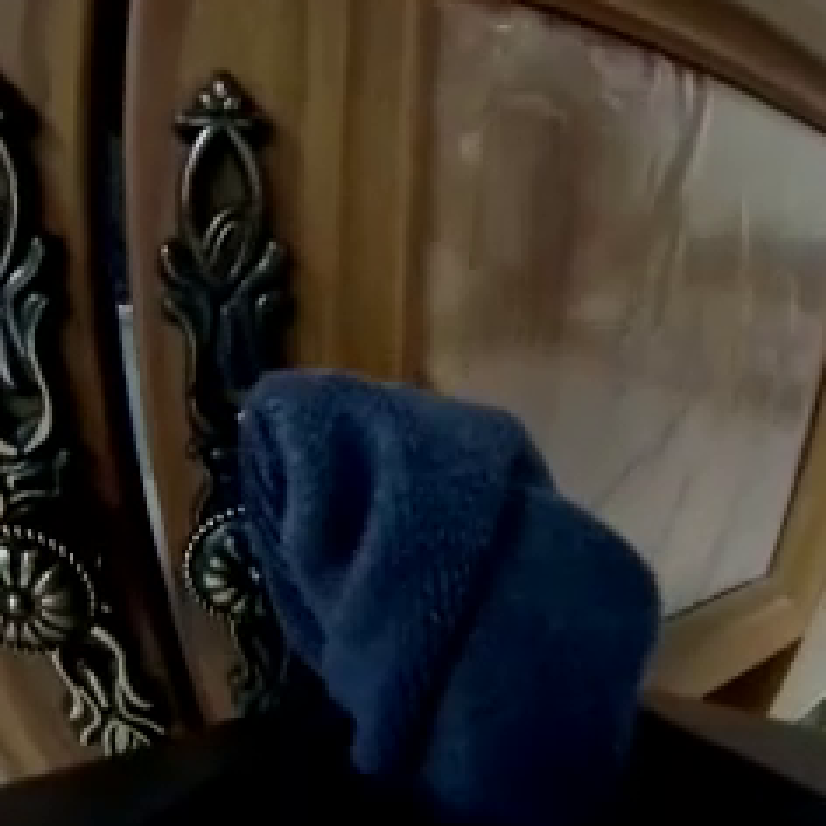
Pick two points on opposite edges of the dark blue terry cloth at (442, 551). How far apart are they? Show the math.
Real span ≈ 6.0 cm
Edges: (390, 779), (476, 407)
Span in the image = √((476 - 390)² + (779 - 407)²) = 382 px
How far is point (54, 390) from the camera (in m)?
0.068
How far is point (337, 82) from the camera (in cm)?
7.5
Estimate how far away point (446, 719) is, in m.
0.069
